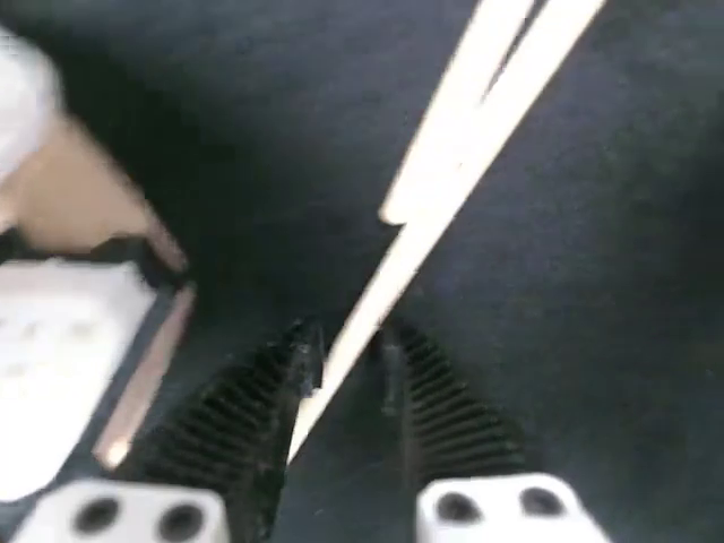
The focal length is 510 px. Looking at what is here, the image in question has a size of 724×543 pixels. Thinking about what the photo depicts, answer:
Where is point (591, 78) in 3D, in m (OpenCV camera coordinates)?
(0.043, -0.034, 0.094)

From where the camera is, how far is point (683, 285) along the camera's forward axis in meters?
0.109

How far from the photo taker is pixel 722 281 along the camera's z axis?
0.108 meters

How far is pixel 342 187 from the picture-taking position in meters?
0.112

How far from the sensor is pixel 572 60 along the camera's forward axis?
0.093 metres

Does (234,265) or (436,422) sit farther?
(234,265)

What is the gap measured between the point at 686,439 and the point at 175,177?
0.448ft

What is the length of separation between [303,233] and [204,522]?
63mm

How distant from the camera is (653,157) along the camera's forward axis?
3.89 inches

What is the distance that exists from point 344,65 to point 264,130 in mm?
21

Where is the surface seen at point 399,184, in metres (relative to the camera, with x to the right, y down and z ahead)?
(0.009, -0.017, 0.110)

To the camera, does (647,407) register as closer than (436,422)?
No

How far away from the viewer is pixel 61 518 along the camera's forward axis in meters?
0.073

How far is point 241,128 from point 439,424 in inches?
2.81

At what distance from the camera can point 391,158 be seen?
0.353 feet

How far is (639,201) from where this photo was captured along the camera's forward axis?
103 mm
